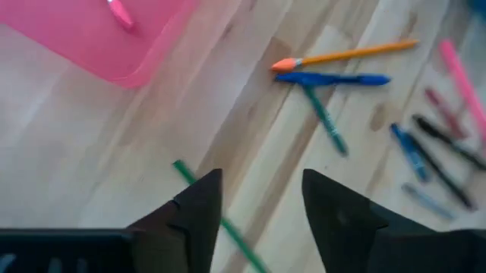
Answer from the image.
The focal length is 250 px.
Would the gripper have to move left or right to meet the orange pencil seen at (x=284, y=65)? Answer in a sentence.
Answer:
Pretty sure it's right.
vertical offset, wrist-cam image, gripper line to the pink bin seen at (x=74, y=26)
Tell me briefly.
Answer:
0.074 m up in the tool frame.
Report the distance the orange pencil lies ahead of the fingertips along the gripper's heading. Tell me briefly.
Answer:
0.159 m ahead.
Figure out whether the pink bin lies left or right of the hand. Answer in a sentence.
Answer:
Pretty sure it's left.
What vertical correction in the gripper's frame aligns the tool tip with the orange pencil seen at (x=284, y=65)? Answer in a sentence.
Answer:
You'd move 0.040 m up.
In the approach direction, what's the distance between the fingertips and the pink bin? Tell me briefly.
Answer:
0.125 m or so.
